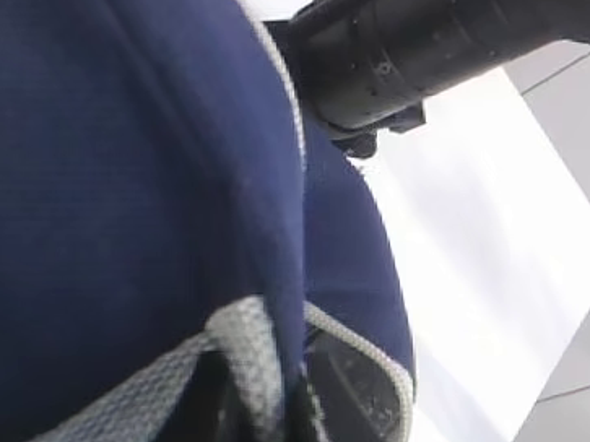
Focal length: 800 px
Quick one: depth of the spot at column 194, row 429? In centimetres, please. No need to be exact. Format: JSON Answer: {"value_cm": 9}
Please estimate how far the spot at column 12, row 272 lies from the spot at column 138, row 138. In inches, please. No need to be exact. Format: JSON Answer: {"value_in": 1}
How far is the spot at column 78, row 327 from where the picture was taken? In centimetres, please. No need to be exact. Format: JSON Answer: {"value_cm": 12}
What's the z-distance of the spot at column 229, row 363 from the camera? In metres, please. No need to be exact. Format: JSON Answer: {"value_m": 0.11}
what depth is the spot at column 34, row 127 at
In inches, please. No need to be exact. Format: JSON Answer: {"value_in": 5}
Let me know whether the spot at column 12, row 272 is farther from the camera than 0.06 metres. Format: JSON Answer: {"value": true}
